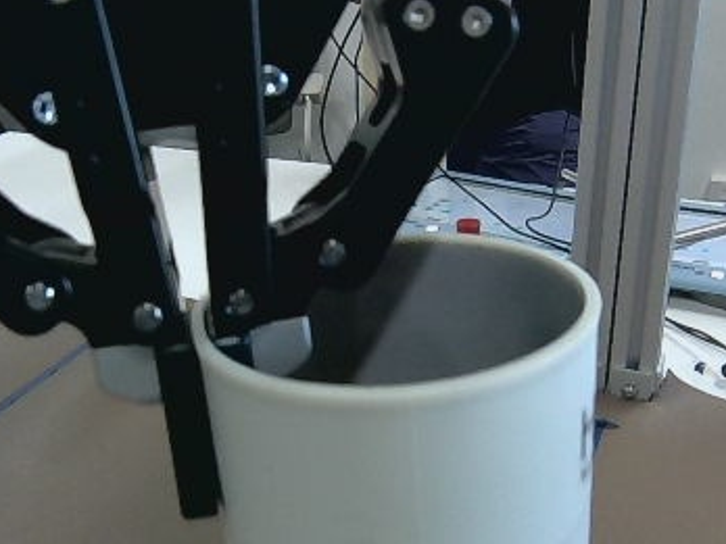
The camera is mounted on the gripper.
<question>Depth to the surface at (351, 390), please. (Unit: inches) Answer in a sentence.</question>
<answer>In this image, the depth of the surface at (351, 390) is roughly 6.7 in.</answer>
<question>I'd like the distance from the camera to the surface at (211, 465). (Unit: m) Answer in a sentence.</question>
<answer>From the lens, the surface at (211, 465) is about 0.199 m away.</answer>
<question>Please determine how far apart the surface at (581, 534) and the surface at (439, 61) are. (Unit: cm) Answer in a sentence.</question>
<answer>Taking depth into account, the surface at (581, 534) and the surface at (439, 61) are 10.1 cm apart.</answer>
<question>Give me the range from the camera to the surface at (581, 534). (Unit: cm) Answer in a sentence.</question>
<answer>Measured from the camera, the surface at (581, 534) is 20.0 cm away.</answer>
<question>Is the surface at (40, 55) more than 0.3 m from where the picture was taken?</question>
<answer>no</answer>
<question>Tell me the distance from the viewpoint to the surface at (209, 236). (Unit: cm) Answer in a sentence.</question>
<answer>The range from the camera to the surface at (209, 236) is 18.1 cm.</answer>
